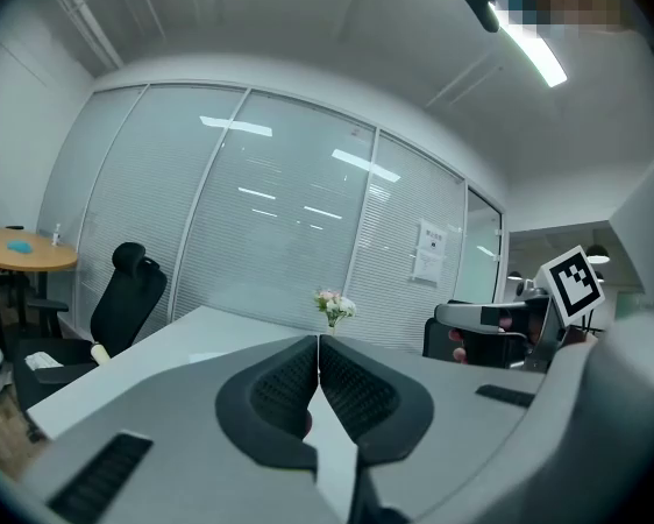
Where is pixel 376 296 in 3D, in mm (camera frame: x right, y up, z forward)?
(366, -257, 1285)

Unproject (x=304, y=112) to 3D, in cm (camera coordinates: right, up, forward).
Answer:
(-16.6, 115.9, 109.5)

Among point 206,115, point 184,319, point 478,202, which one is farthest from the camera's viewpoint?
point 478,202

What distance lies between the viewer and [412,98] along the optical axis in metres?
1.35

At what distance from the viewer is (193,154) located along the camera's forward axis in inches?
35.76

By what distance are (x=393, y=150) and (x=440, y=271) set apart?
1.13 metres

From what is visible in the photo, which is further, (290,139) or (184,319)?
(290,139)

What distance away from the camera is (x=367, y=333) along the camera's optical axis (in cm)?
127.9

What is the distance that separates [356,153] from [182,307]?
167.4cm

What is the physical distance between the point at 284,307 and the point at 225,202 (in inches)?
31.28

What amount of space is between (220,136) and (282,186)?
1.988ft

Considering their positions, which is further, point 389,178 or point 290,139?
point 389,178

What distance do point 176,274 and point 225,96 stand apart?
1407mm

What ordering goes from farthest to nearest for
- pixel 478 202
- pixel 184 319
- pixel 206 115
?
pixel 478 202
pixel 206 115
pixel 184 319

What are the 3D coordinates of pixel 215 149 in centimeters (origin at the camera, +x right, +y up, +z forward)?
(-76.0, 76.4, 94.4)

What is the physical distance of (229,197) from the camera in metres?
1.00

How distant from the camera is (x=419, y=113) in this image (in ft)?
4.51

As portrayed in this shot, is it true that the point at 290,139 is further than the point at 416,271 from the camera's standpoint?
No

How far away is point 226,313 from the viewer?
1.00 meters

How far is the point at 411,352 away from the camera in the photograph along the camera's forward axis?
140.9 cm

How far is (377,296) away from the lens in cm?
128.8

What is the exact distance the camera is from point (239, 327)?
87.2 centimetres

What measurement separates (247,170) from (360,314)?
4.199ft
